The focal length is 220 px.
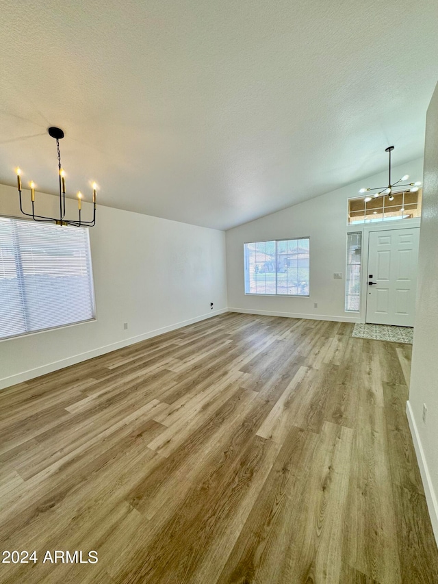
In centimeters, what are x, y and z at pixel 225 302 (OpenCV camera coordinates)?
(20, 34, 703)

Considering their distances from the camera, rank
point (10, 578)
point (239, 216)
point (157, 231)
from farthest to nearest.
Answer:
point (239, 216) → point (157, 231) → point (10, 578)

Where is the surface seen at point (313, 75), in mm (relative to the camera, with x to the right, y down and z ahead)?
(804, -1847, 1909)

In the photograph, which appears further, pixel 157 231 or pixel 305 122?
pixel 157 231

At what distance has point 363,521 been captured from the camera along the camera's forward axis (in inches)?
47.3

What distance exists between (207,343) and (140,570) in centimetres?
314

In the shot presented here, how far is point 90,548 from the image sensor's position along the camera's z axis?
112 cm

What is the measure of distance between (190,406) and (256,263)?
490 cm

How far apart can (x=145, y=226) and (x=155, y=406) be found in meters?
3.35

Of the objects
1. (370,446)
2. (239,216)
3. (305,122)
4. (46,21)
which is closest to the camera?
(46,21)

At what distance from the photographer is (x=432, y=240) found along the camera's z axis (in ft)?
4.99

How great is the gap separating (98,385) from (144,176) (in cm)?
281

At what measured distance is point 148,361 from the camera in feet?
11.2

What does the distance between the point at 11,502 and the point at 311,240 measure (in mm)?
6077

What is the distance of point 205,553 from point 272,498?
47cm

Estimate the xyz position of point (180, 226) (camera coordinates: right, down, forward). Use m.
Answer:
(-0.90, -1.51, 5.19)

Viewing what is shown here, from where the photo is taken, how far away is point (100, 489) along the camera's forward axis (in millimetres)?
1437

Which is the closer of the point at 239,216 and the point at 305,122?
the point at 305,122

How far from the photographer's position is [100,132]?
2.16 meters

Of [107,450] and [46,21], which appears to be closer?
[46,21]

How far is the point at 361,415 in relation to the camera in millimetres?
2062

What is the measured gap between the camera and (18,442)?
1.88 metres

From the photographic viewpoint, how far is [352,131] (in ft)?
9.47
